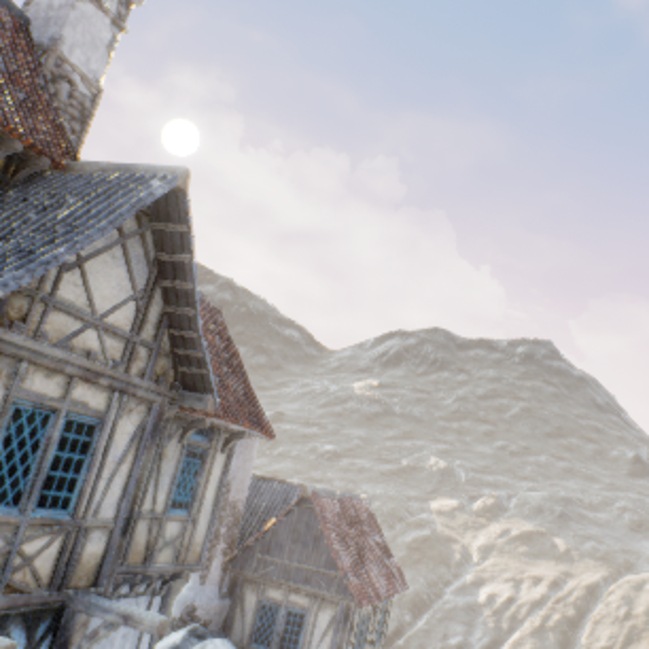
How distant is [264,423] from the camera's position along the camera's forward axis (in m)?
16.2

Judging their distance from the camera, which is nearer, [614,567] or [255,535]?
[255,535]

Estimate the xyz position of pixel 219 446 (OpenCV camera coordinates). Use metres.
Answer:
(-2.14, 2.59, 15.18)

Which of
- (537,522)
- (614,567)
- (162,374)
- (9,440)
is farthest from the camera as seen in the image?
(537,522)

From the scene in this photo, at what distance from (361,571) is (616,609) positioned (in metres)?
38.2

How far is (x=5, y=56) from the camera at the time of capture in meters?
11.1

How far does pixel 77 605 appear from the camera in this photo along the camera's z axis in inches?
389

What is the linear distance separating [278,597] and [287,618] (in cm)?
68

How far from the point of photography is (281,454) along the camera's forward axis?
81.4 metres

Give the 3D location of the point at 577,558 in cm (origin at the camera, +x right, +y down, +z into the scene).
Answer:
(2412, 2199, 6241)

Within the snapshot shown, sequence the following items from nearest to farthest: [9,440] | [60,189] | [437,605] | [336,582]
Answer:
[9,440]
[60,189]
[336,582]
[437,605]

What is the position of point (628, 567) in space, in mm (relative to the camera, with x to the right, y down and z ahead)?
(28655, 22634, 61368)

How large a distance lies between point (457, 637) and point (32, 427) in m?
46.2

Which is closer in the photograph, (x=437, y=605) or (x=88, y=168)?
(x=88, y=168)

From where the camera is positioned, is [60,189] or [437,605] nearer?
[60,189]

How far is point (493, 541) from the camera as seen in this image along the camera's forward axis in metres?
64.9

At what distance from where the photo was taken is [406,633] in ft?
162

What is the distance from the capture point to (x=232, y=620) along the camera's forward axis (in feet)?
73.4

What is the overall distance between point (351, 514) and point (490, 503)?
52848 millimetres

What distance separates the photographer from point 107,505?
1052cm

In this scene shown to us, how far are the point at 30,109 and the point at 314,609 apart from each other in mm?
16784

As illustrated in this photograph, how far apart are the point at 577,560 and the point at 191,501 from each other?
5746 centimetres

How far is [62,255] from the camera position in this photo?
8.39m
